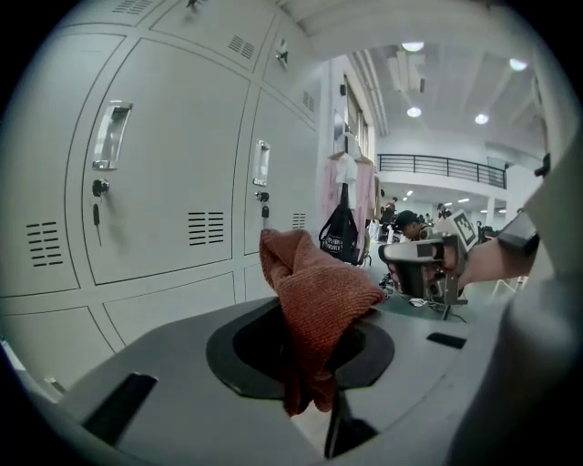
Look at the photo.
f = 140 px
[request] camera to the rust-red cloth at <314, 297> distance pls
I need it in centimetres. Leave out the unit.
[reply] 6.8
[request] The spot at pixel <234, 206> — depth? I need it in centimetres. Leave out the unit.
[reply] 26.7
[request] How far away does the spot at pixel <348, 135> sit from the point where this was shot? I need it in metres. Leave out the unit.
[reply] 1.049
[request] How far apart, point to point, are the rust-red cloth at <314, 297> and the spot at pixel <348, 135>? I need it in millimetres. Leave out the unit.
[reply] 1427
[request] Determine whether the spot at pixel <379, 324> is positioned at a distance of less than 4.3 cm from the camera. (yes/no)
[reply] No
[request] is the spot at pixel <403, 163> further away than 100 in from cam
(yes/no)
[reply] Yes
